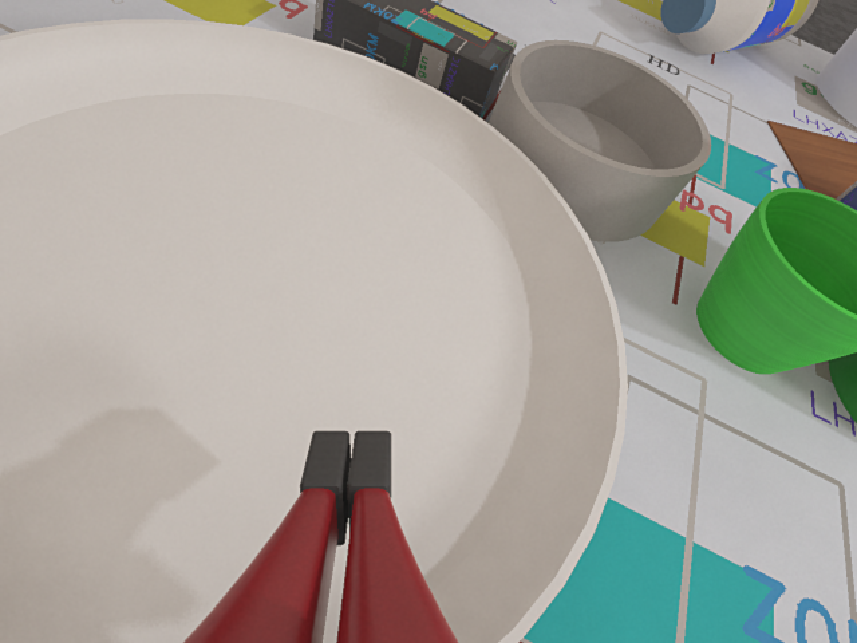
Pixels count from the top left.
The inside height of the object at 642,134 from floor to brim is 1.2 inches.
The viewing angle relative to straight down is 37 degrees.
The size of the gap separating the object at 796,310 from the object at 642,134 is 1.1 inches.
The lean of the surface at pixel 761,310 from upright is 12 degrees.
